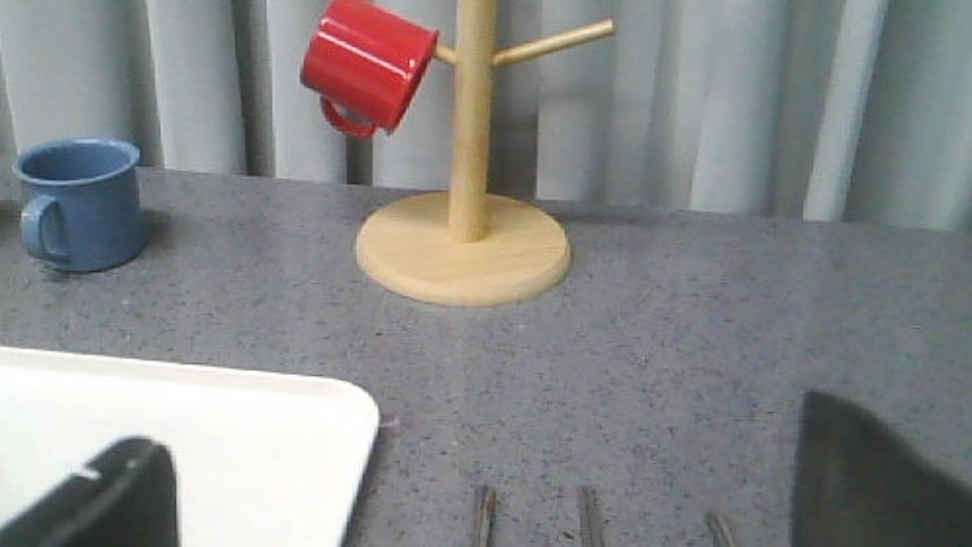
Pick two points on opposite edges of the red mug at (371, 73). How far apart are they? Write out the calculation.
True size ≈ 7.2 cm
Opposite edges: (308, 45), (413, 92)
Size in pixels = √((413 - 308)² + (92 - 45)²) = 115 px
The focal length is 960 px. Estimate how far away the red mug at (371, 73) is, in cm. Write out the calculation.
Distance from the camera = focal length · true size / size in pixels = 960 · 7.2 / 115 = 60.1 cm
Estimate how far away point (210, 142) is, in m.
0.778
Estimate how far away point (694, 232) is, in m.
0.716
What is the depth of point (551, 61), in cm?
71.5
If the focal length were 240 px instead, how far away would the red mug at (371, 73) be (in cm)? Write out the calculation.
Distance from the camera = focal length · true size / size in pixels = 240 · 7.2 / 115 = 15.0 cm
